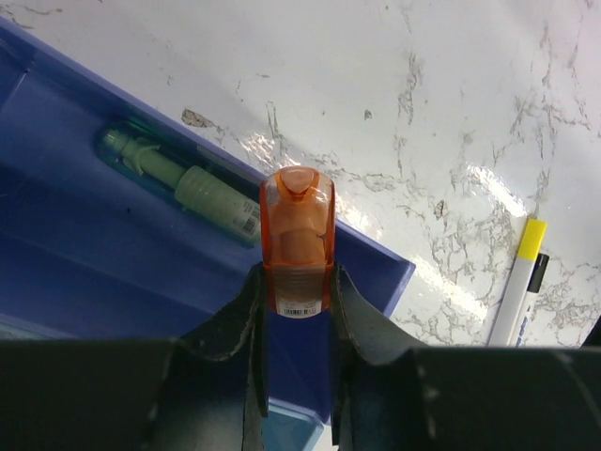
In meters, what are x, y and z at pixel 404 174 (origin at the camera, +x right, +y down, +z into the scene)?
(0.061, -0.033, 0.229)

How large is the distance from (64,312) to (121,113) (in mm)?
83

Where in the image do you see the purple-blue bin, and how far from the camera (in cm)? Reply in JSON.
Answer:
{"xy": [76, 244], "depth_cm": 16.6}

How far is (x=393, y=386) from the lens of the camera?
4.5 cm

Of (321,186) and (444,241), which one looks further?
(444,241)

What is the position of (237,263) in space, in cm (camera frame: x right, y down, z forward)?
(-3.7, 1.9, 19.6)

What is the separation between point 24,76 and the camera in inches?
5.82

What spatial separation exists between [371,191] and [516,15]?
152mm

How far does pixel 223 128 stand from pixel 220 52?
0.036 meters

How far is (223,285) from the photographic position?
0.196 meters

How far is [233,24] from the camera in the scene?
0.578ft

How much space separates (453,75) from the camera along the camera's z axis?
0.228 metres

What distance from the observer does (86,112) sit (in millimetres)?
158

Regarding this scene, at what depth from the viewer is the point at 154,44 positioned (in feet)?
0.545

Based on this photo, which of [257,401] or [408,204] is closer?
[257,401]

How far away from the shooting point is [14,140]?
15.1 centimetres

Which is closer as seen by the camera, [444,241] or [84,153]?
[84,153]

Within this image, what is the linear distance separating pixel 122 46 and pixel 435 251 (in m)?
0.215
